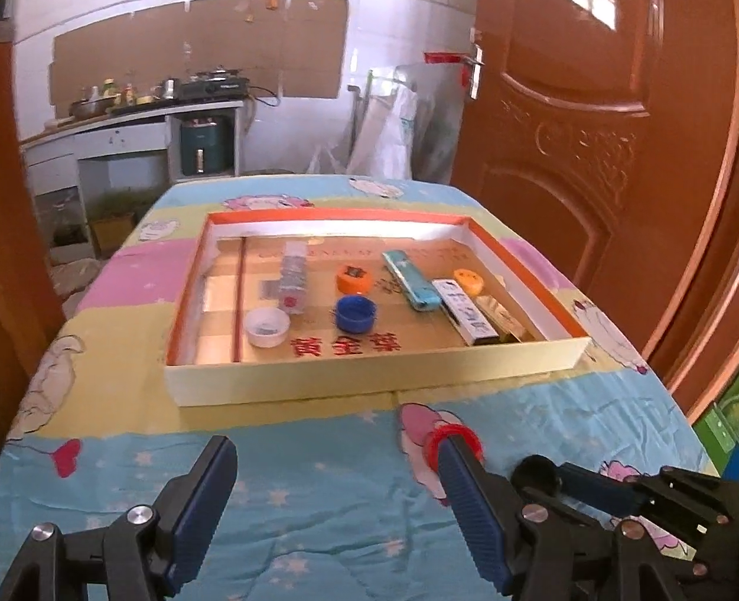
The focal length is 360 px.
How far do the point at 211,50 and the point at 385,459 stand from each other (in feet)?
7.21

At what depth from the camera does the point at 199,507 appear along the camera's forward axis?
72mm

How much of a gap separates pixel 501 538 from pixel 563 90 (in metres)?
0.87

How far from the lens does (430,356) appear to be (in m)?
0.21

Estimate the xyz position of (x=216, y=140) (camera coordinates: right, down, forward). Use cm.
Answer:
(-70.2, -78.2, 150.1)

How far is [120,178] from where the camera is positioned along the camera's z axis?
5.151ft

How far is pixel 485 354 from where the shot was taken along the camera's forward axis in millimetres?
220

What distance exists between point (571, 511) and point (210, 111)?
1822mm

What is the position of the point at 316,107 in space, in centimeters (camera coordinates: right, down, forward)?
(-27.9, -112.1, 186.4)

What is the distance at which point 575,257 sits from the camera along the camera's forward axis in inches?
26.73

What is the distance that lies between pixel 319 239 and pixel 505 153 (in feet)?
2.38

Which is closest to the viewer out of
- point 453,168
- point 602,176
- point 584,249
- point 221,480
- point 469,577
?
point 221,480

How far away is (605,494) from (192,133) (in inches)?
72.86

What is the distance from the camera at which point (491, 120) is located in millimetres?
902

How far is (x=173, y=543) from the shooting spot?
5.6 centimetres

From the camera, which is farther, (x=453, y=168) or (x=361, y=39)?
(x=361, y=39)

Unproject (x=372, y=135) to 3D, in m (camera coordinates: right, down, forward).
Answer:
(0.024, -0.729, 1.479)

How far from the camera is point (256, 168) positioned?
1927mm

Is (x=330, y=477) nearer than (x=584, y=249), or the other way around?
(x=330, y=477)

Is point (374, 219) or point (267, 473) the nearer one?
point (267, 473)

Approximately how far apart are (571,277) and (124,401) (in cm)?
78.7

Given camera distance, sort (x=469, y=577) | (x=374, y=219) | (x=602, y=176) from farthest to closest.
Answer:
(x=602, y=176)
(x=374, y=219)
(x=469, y=577)

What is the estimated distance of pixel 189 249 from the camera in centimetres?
34.2
